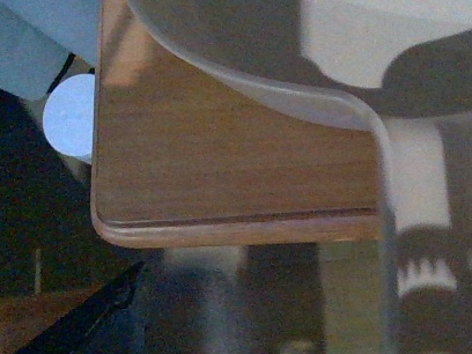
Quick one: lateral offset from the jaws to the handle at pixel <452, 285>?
right by 0.023 meters
